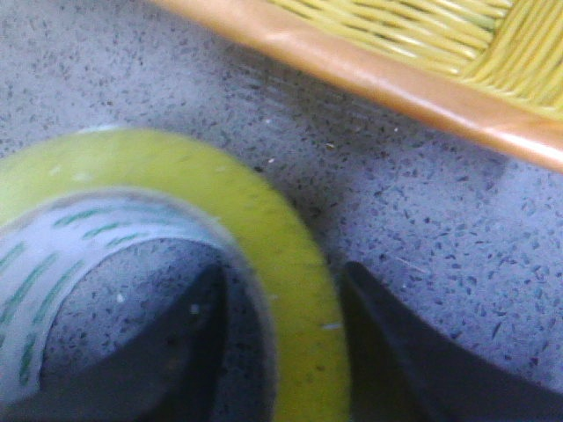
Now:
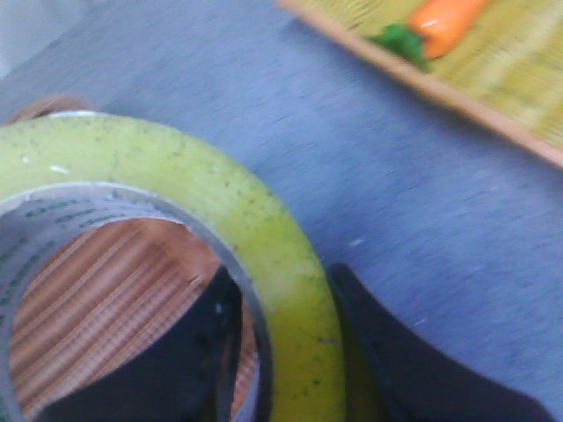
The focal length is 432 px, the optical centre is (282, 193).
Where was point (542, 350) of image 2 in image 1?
out of view
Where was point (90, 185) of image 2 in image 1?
moved
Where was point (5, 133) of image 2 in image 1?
moved
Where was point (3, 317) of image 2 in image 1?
moved
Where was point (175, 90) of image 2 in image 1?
out of view
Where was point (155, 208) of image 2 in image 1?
moved
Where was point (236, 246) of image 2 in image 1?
moved
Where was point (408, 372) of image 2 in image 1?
on the gripper
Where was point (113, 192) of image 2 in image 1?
moved
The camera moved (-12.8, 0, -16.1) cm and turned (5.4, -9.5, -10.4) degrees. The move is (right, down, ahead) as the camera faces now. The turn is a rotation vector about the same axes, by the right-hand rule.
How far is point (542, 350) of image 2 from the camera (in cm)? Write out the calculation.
In image 1: out of view, so can't triangulate
Depth by eye ~ 26.6 cm
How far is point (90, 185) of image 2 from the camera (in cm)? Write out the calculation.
In image 1: it moved, so can't triangulate
Depth by eye ~ 8.7 cm
